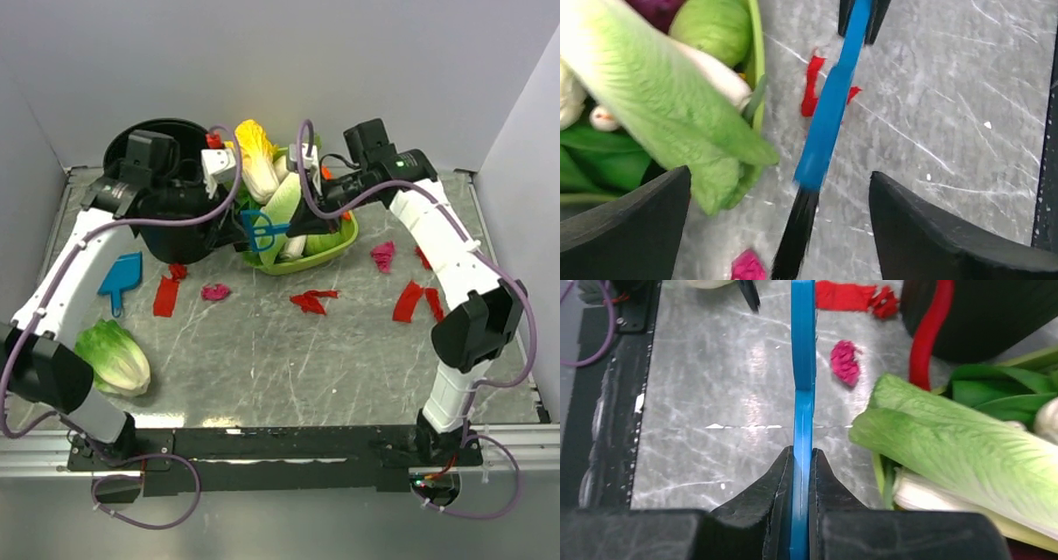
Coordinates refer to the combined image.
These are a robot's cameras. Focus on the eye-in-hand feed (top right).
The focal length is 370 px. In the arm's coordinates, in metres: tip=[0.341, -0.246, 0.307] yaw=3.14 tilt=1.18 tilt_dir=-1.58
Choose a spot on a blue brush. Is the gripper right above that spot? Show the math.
Blue brush: pixel (833, 97)
Going straight down, the gripper lands at: (788, 224)
Error right in the image ~ 0.021 m
Error up in the image ~ 0.029 m
Image right, in the arm's axes = (cos(yaw), sin(yaw)) = (cos(3.14), sin(3.14)) = (-1.000, 0.002)
Image up, in the arm's axes = (-sin(yaw), cos(yaw)) = (-0.002, -1.000)
Move = error right * image right + error up * image up = 0.021 * (-1.000, 0.002) + 0.029 * (-0.002, -1.000) = (-0.021, -0.029) m
Target = tip + move = (0.341, -0.246) + (-0.021, -0.029) = (0.320, -0.275) m
Length of the move = sqrt((-0.021)**2 + (-0.029)**2) = 0.036 m
Lined up (within 0.02 m)? 0.036 >= 0.02, so no
